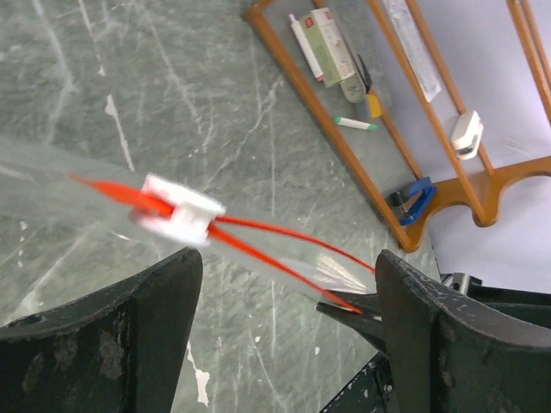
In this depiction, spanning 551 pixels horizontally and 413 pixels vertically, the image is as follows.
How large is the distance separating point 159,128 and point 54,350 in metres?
0.370

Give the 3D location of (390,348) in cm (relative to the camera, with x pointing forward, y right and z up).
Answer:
(11.7, 3.7, -4.6)

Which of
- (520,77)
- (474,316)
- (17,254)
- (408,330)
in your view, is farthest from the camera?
(520,77)

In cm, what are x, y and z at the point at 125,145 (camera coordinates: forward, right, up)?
(37.9, -14.8, 6.0)

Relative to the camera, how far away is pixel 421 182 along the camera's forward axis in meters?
0.716

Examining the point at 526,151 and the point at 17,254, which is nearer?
the point at 17,254

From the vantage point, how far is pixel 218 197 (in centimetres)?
44.2

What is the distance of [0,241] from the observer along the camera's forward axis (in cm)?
29.8

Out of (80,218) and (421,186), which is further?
(421,186)

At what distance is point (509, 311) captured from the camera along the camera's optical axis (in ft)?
0.538

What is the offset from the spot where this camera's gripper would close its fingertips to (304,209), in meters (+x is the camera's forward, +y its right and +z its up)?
(0.389, 0.038, 0.014)

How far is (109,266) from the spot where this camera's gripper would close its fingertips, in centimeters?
25.4

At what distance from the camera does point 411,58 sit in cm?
50.5

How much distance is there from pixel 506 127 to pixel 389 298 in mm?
732

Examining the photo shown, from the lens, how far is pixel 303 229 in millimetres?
530

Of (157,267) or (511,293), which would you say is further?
(511,293)

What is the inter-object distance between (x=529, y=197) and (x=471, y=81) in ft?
0.847

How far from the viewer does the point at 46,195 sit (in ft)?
1.066

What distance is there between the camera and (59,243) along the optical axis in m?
0.324

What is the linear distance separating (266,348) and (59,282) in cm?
23.7

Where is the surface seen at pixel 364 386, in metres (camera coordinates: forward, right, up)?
(0.553, 0.136, -0.274)

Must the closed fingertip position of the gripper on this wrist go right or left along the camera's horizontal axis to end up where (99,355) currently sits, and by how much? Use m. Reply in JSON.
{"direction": "left", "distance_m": 0.040}

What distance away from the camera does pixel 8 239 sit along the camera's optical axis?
302 millimetres

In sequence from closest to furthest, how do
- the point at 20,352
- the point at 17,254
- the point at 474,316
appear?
the point at 20,352 < the point at 474,316 < the point at 17,254

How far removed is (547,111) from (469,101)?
10.31 inches

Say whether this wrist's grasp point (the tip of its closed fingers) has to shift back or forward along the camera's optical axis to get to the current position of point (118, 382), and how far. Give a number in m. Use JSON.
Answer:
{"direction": "back", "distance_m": 0.064}

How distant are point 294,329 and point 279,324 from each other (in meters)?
0.026
